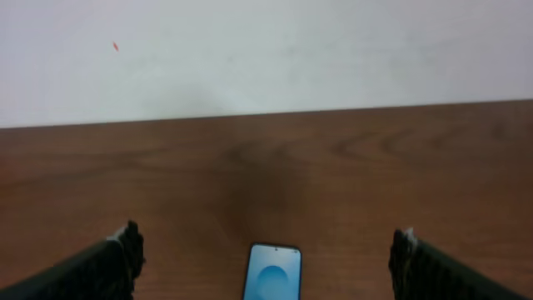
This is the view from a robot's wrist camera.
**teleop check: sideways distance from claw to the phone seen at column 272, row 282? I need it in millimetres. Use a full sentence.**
The side-to-side move that centers the gripper on the phone seen at column 272, row 282 is 6 millimetres right.

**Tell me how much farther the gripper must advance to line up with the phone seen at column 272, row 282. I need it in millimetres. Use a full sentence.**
The along-axis distance from the fingertips to the phone seen at column 272, row 282 works out to 179 millimetres.

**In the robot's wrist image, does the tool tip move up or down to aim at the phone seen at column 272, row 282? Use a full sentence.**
The gripper, to aim squarely at the phone seen at column 272, row 282, must move in the image down.

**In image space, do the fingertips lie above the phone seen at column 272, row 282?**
Yes.

